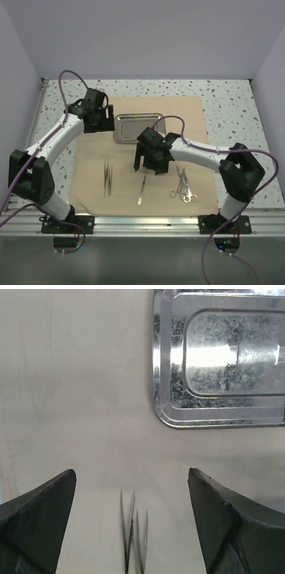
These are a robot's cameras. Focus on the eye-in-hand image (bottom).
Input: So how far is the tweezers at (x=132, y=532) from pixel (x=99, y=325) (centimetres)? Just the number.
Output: 25.2
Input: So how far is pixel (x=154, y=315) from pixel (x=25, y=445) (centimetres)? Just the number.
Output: 19.7
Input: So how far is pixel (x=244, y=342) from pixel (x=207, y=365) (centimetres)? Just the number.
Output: 4.8
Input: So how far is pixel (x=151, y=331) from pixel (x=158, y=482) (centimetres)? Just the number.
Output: 17.5
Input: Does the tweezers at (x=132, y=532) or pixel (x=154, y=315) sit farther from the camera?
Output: tweezers at (x=132, y=532)
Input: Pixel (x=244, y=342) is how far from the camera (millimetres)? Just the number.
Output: 255
